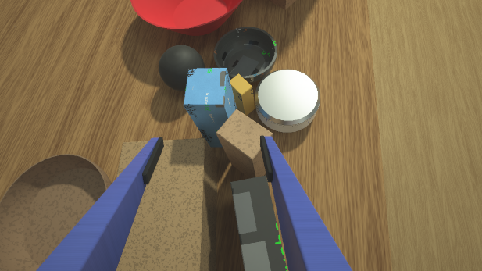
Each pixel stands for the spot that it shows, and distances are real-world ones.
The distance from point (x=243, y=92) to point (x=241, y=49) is 12.3 cm.
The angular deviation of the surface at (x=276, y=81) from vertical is 90°.
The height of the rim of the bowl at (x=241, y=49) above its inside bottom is 3.1 cm.
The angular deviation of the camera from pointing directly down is 21°.
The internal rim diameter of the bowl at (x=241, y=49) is 8.5 cm.
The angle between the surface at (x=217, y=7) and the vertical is 90°.
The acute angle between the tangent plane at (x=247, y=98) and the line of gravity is 0°.
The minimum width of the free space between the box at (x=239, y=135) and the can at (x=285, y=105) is 4.0 cm.
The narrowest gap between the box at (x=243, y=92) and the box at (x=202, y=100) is 0.9 cm.
